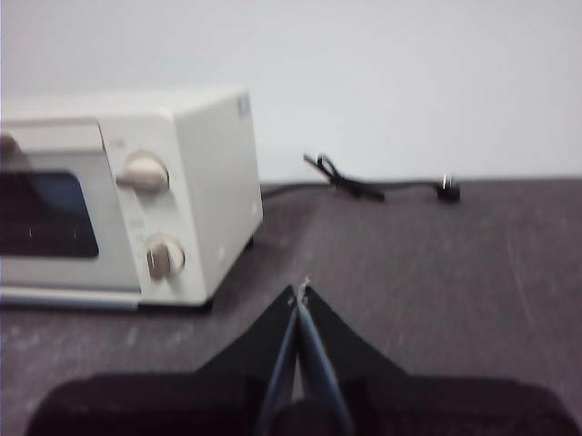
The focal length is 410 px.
(1) Tell me the distance between the camera and the point at (x=326, y=340). Use cm. Tell me briefly.
Solution: It's roughly 9.3 centimeters from the lens.
(2) How far away from the viewer does the point at (x=362, y=222) sit? Use cm. Tell me briefly.
Solution: Somewhere near 59.9 centimeters.
(3) What is the depth value of the point at (x=365, y=323)? Use cm. Tell me briefly.
Solution: Around 38.1 centimeters.
